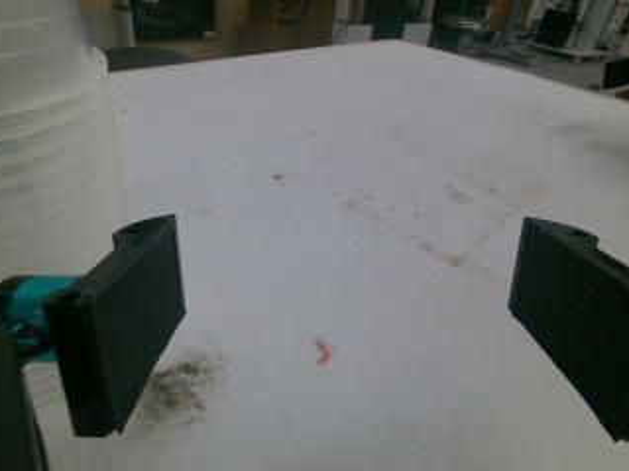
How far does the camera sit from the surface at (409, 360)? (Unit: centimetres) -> The surface at (409, 360) appears at a camera distance of 16.2 centimetres.
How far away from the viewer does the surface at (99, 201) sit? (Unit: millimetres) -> The camera is separated from the surface at (99, 201) by 120 millimetres.
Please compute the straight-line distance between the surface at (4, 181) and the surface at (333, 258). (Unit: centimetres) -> The surface at (333, 258) lies at a distance from the surface at (4, 181) of about 14.0 centimetres.
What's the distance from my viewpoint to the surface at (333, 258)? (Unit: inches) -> In camera coordinates, the surface at (333, 258) has a depth of 8.2 inches.
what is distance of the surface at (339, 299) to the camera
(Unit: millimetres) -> The distance from the camera to the surface at (339, 299) is 185 millimetres.
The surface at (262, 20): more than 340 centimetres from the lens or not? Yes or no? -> No.
